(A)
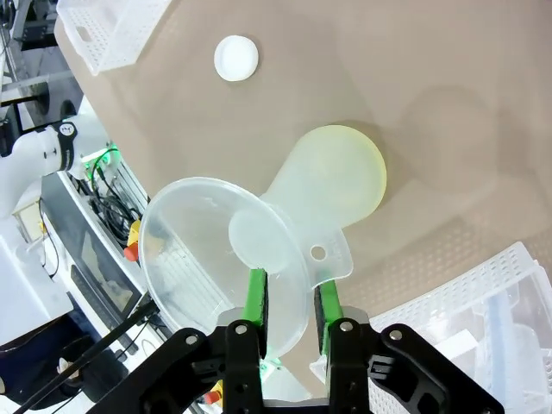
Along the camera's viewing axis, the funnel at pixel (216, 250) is 175 mm out.
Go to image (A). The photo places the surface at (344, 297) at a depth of 383 mm.
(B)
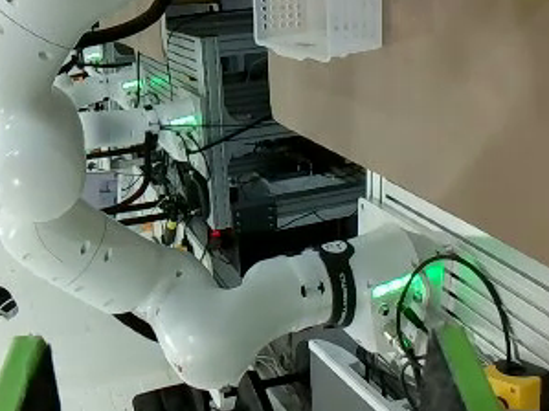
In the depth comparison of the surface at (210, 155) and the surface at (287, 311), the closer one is the surface at (287, 311).
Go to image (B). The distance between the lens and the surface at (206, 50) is 1910 mm.
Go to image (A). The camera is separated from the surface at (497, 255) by 269 mm.
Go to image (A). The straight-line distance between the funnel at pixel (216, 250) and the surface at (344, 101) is 206 mm.
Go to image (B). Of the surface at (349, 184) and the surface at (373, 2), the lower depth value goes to the surface at (373, 2).
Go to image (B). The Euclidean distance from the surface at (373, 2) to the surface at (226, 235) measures 1479 mm.
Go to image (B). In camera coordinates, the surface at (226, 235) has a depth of 2119 mm.
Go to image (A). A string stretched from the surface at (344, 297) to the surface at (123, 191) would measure 645 mm.
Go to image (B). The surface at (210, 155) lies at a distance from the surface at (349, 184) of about 654 mm.
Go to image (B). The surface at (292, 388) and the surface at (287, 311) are 2613 mm apart.
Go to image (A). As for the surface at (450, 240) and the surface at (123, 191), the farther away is the surface at (123, 191).
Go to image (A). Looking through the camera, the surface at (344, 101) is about 296 mm away.
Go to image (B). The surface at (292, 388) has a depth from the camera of 3378 mm.
